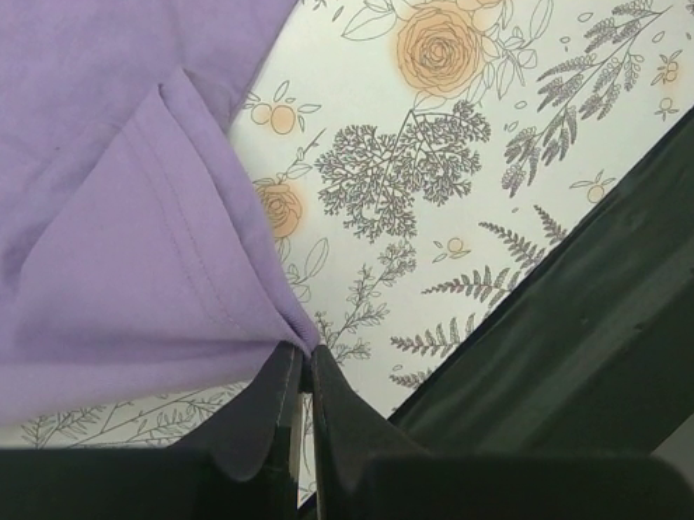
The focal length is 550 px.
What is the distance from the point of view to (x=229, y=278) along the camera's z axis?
0.680ft

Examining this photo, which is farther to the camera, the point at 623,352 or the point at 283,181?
the point at 623,352

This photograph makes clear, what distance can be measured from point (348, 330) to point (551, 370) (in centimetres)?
11.0

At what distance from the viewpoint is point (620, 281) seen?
0.944ft

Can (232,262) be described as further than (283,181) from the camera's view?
No

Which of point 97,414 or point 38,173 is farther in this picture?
point 97,414

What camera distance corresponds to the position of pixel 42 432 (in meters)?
0.264

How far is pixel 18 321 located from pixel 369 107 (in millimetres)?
185

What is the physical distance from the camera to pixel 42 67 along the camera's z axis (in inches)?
9.31

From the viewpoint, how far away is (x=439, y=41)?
0.257 m

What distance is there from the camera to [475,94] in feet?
0.863

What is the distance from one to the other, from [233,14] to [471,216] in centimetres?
14.4

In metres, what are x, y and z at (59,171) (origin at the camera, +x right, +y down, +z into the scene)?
(-0.130, -0.040, 0.242)

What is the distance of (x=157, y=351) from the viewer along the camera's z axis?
0.219m

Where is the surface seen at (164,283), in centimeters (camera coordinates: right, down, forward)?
(-7.2, 0.9, 21.3)

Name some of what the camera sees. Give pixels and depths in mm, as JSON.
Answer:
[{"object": "t-shirt", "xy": [55, 184], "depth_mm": 242}]

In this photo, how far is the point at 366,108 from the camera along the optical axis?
258 millimetres

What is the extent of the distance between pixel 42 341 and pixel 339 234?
0.143 metres
